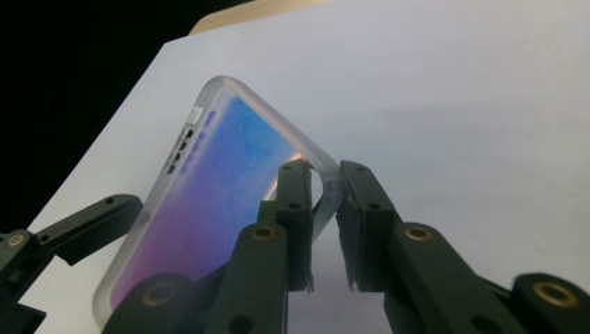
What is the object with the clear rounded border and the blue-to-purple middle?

It looks like a phone case

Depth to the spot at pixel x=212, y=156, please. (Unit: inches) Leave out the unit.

5.3

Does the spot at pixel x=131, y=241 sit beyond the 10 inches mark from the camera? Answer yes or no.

no

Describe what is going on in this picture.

Dark gripper fingers are closing around the corner of a translucent-edged, blue and purple phone case lying on a white surface.

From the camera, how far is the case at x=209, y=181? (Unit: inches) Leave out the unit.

5.4

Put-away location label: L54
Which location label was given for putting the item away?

L54

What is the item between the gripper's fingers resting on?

A white surface, like a sheet of paper

